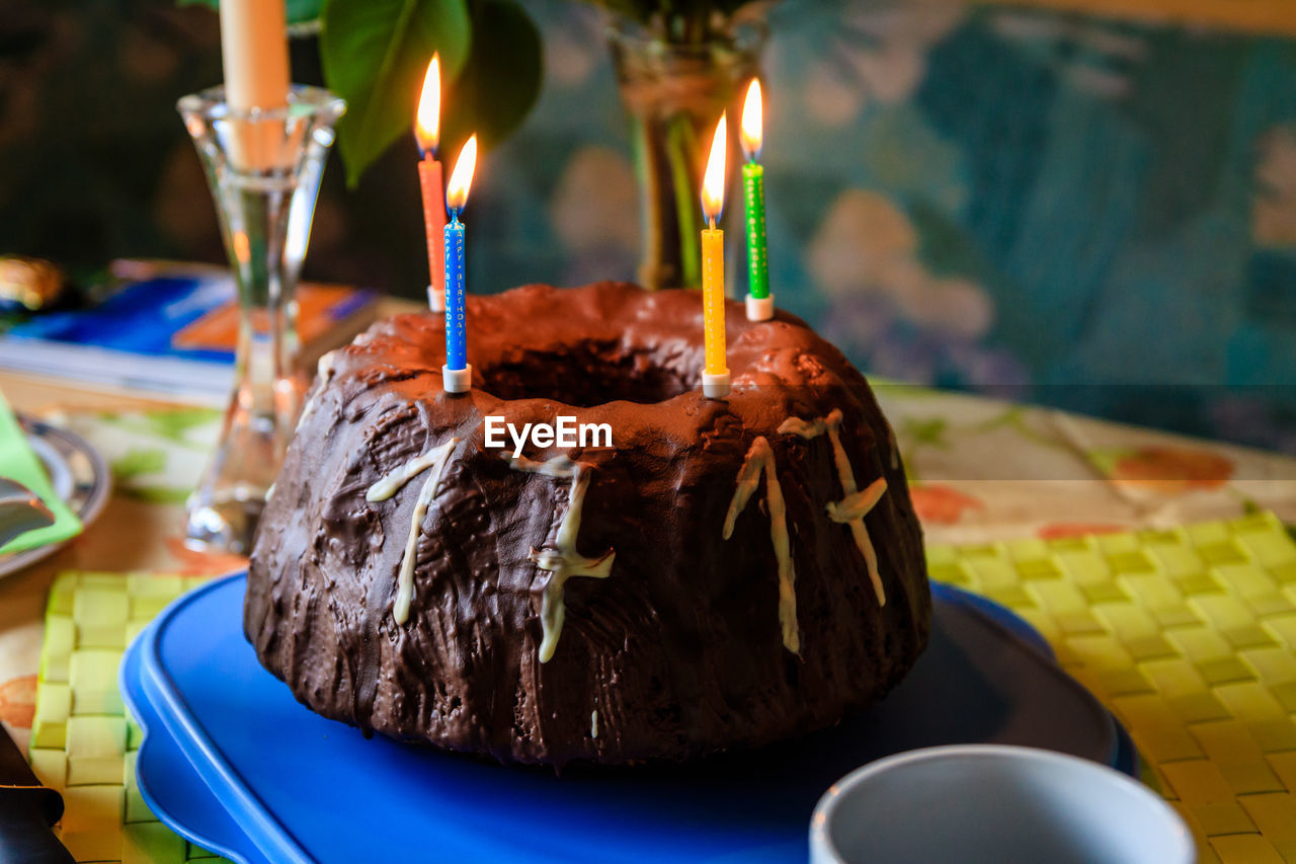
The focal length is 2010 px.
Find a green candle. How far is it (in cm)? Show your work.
Pixel: (754, 208)
Edge pixels: (752, 83), (759, 319)
Span in the image = sqrt((759 - 752)**2 + (319 - 83)**2) = 236 px
True span ~ 8.5 cm
Depth = focal length * true span / span in the image = 2010 * 8.5 / 236 = 72.4 cm
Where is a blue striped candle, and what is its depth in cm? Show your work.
Pixel: (455, 296)
Edge pixels: (454, 211), (457, 370)
Span in the image = sqrt((457 - 454)**2 + (370 - 211)**2) = 159 px
True span ~ 5.3 cm
Depth = focal length * true span / span in the image = 2010 * 5.3 / 159 = 67.0 cm
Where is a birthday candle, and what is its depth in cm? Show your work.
Pixel: (713, 272)
Edge pixels: (713, 397), (721, 116)
Span in the image = sqrt((721 - 713)**2 + (397 - 116)**2) = 281 px
True span ~ 9.4 cm
Depth = focal length * true span / span in the image = 2010 * 9.4 / 281 = 67.2 cm
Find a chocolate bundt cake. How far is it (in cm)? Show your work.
Pixel: (591, 537)
Edge pixels: (259, 537), (917, 532)
Span in the image = sqrt((917 - 259)**2 + (537 - 532)**2) = 658 px
True span ~ 21.8 cm
Depth = focal length * true span / span in the image = 2010 * 21.8 / 658 = 66.6 cm
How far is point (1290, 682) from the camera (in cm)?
77.8
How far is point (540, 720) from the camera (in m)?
0.66
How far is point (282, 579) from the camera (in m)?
0.70
